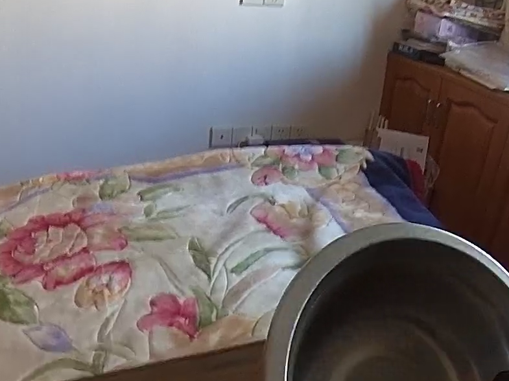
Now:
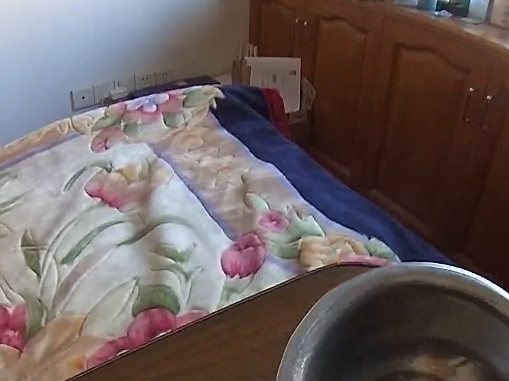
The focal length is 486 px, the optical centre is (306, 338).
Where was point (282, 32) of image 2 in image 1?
[413, 110]
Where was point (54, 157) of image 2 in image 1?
[216, 180]
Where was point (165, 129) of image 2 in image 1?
[320, 178]
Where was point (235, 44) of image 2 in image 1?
[366, 114]
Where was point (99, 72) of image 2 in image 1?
[240, 116]
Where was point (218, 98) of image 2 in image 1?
[368, 160]
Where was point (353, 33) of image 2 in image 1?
[482, 121]
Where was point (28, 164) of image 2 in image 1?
[189, 182]
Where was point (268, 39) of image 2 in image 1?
[398, 114]
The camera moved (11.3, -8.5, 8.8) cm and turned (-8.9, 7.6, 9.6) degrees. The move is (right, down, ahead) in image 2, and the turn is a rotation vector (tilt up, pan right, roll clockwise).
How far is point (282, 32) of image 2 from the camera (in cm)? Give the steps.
Match in image 1: (413, 110)
Lens distortion: too large to triangulate
Depth by eye ≈ 154.4 cm
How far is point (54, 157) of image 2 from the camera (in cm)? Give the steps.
Match in image 1: (216, 180)
Lens distortion: too large to triangulate
Depth by eye ≈ 83.9 cm
